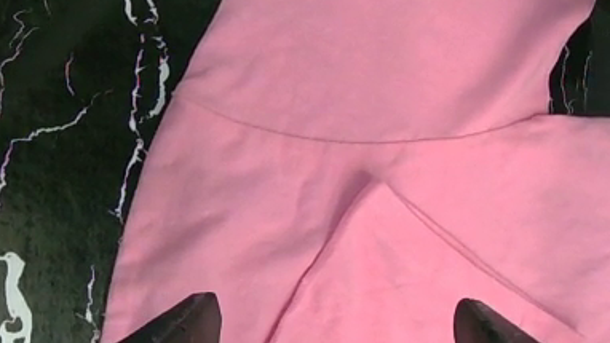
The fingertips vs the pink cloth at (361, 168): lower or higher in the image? lower
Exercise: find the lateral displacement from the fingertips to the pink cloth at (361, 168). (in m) right: 0.01
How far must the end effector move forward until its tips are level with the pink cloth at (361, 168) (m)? 0.15
